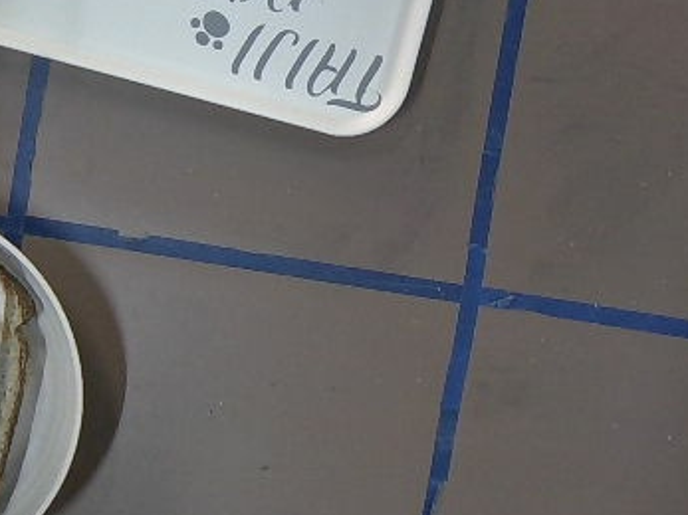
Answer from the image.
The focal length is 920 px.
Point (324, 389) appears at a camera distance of 19.6 inches.
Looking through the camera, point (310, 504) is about 19.8 inches away.
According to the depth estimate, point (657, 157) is 19.0 inches from the camera.
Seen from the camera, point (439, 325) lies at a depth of 19.4 inches.
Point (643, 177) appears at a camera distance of 19.1 inches.
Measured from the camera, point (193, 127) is 19.2 inches away.
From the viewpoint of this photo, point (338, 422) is 19.6 inches away.
